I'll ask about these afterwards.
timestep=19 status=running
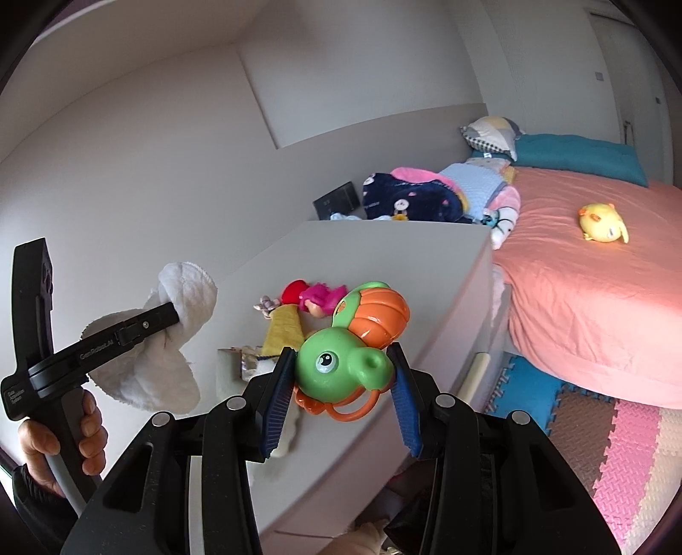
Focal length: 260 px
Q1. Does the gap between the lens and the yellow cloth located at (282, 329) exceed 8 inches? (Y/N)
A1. Y

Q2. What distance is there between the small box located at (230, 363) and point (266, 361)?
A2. 1.9 inches

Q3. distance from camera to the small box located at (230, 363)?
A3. 9.6 inches

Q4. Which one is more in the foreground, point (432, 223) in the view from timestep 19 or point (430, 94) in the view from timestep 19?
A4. point (432, 223) in the view from timestep 19

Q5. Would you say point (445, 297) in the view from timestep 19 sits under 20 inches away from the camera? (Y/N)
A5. Y

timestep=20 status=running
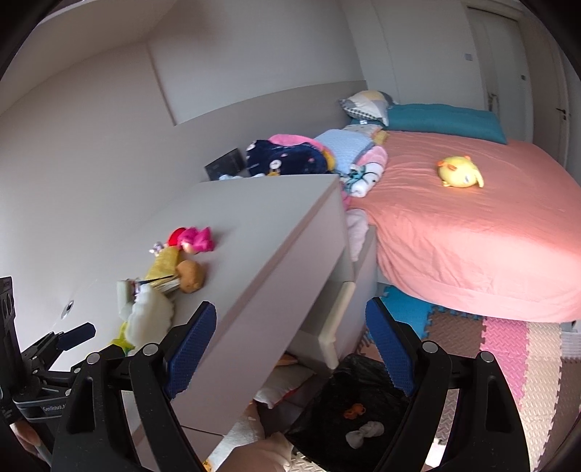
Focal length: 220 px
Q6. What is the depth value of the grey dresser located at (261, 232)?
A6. 13.2 inches

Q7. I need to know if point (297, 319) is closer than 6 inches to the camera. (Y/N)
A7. N

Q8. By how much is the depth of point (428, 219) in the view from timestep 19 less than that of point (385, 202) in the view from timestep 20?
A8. 6.6 inches

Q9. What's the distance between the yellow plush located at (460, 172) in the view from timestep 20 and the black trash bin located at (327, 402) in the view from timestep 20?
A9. 39.7 inches

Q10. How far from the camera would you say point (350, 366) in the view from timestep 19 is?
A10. 3.9 inches

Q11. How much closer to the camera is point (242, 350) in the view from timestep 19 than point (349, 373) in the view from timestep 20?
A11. 14.0 inches

